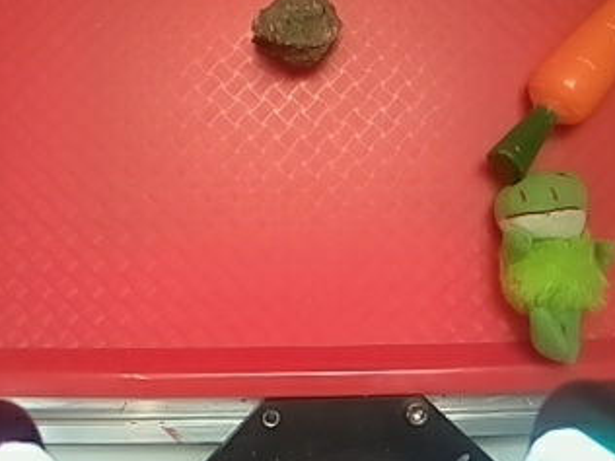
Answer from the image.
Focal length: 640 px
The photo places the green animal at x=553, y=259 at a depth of 25.2cm.
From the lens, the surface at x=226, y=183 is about 29.1cm away.
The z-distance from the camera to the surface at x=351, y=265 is 29.1cm.
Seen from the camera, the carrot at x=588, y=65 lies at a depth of 28.0cm.
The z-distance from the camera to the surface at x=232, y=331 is 28.8cm.
